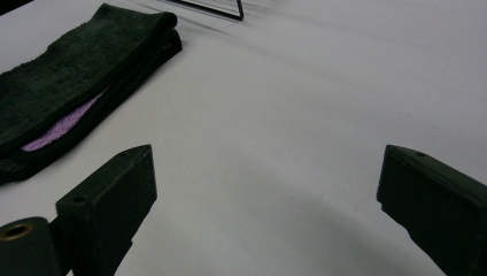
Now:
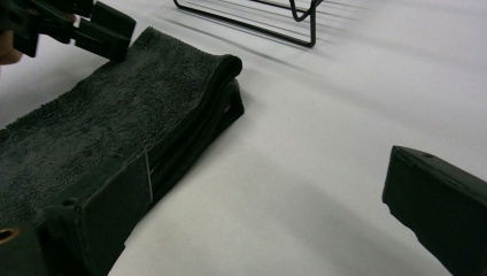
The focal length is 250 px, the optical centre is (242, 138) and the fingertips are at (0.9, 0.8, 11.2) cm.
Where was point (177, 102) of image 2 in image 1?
[126, 43]
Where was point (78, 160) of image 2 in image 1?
[53, 86]
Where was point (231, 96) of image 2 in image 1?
[171, 37]
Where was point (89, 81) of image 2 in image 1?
[57, 41]
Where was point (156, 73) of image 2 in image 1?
[112, 31]
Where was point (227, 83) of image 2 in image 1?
[168, 30]
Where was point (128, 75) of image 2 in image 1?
[89, 35]
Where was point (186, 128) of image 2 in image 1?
[135, 56]
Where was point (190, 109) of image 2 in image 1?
[136, 45]
